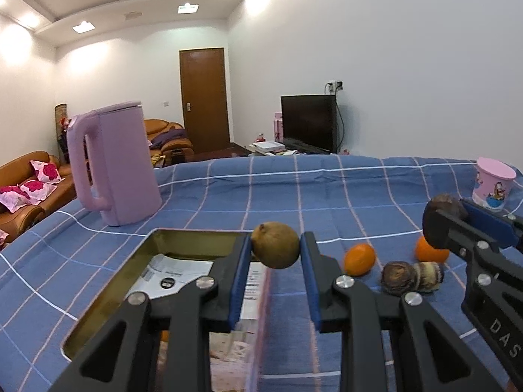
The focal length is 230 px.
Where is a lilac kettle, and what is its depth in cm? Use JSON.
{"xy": [124, 180], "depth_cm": 33.9}
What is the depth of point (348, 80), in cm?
153.1
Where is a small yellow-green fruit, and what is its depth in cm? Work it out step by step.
Position in the image: (274, 241)
Edge pixels: (275, 221), (275, 268)
Size in pixels = 268 − 221 = 47 px
Real size ≈ 2.6 cm
Distance from the camera = focal length × real size ÷ size in pixels = 230 × 2.6 ÷ 47 = 12.7 cm
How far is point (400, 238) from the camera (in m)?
0.278
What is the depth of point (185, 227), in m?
0.335
